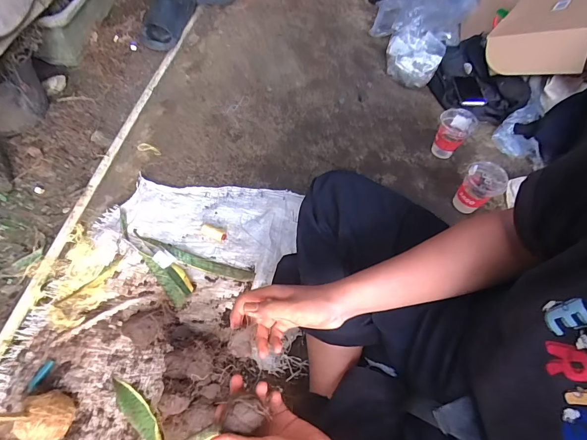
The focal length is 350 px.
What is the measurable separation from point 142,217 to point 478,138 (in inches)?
37.50

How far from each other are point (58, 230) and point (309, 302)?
0.66m

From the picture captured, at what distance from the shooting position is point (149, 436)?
22.11 inches

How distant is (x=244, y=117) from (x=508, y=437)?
36.01 inches

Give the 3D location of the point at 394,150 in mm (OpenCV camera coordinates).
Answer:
(283, -195, 972)

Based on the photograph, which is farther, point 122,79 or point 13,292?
point 122,79

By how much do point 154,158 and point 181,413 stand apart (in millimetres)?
611

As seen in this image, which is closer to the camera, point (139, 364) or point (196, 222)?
point (139, 364)

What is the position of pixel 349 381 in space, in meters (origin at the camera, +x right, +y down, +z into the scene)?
(0.079, 0.229, 0.493)

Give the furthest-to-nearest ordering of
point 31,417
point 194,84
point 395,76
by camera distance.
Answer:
point 395,76 > point 194,84 > point 31,417

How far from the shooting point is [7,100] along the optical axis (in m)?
0.81

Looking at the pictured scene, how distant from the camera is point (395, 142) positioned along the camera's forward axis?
99.3 centimetres

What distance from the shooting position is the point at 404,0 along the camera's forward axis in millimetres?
1313

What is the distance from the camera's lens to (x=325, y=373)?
0.55m

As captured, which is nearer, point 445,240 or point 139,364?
point 445,240

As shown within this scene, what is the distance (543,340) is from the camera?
0.941 feet

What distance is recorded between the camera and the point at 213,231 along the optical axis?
0.77 m

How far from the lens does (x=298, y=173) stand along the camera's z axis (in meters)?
0.92

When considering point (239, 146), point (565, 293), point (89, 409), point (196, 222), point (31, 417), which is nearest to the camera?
point (565, 293)

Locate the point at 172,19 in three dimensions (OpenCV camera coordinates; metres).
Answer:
(-0.379, -0.627, 1.085)

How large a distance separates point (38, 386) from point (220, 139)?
0.67 meters

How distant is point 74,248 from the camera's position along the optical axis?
721 millimetres

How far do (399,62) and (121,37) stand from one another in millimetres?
886
